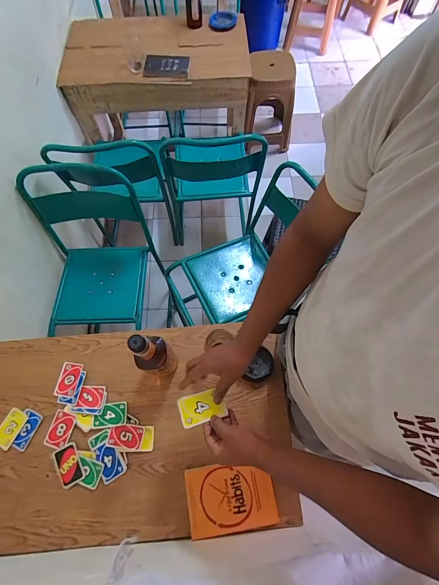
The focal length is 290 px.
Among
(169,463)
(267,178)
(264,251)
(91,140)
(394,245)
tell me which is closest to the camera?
(394,245)

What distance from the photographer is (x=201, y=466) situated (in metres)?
0.680

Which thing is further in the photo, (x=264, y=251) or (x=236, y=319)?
(x=264, y=251)

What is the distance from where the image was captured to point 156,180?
1160 millimetres

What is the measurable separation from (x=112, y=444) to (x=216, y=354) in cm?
39.2

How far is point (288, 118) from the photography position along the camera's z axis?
178.2 cm

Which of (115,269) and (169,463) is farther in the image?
(115,269)

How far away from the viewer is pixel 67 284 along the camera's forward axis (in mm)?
1104

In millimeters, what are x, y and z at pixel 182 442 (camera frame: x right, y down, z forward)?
(-89, 365, 699)

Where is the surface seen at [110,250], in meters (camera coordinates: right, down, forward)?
(-0.445, -0.173, 1.174)

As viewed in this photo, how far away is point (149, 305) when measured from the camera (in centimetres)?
154.3

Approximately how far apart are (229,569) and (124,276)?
3.114 feet

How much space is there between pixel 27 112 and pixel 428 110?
1.291 metres

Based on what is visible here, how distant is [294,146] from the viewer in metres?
1.926

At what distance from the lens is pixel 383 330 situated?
0.252 m

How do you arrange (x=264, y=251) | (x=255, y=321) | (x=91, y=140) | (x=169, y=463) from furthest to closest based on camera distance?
1. (x=91, y=140)
2. (x=264, y=251)
3. (x=169, y=463)
4. (x=255, y=321)

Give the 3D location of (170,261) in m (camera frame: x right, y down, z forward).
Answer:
(-0.282, -0.180, 1.662)

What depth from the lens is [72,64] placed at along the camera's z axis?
1.133 metres

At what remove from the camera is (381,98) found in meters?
0.238

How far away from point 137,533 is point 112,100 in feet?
4.970

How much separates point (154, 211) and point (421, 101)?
1.578 metres

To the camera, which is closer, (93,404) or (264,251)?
(93,404)

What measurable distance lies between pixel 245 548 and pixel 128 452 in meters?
0.321
